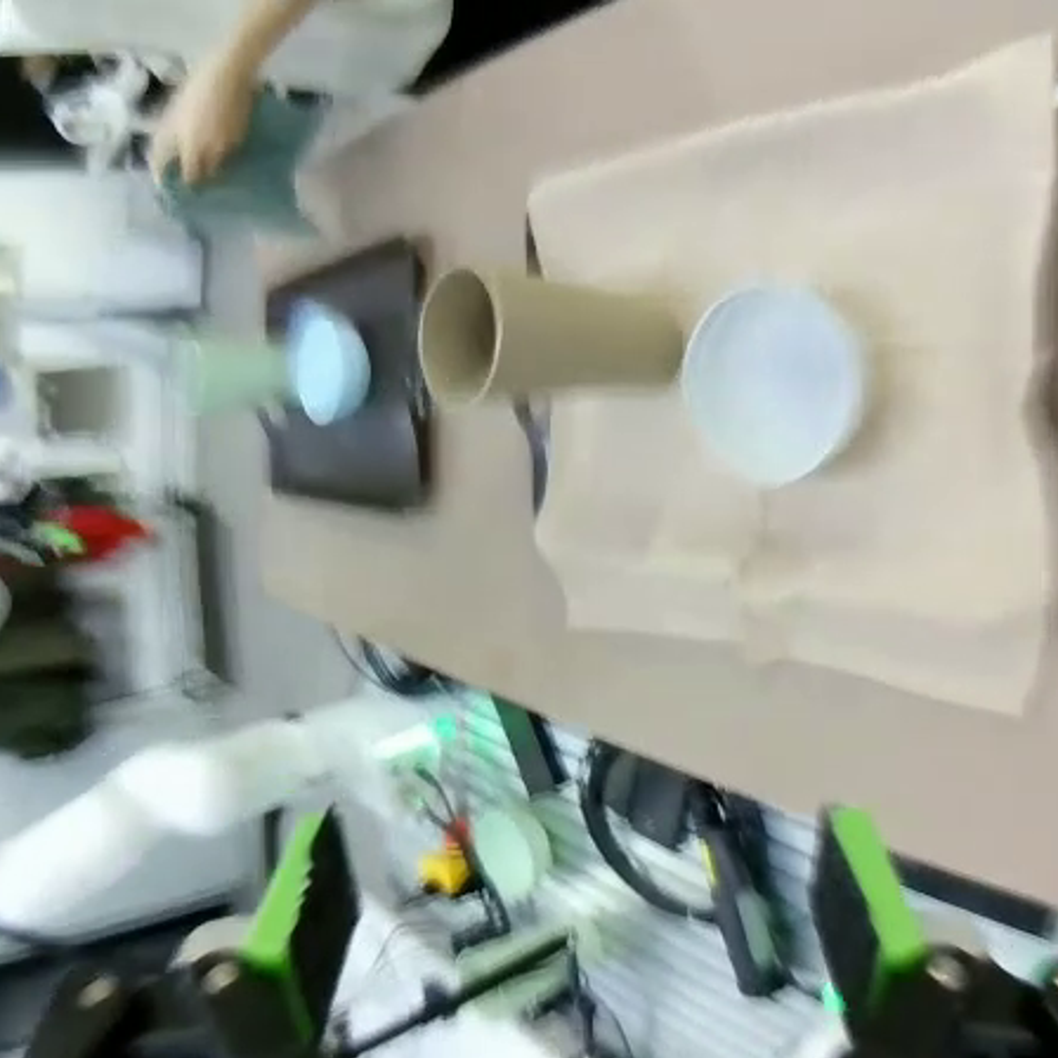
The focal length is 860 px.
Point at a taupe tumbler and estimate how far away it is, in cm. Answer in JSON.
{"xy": [520, 312], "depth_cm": 45.3}
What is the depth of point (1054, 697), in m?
0.407
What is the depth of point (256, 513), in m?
3.601
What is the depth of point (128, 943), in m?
4.366
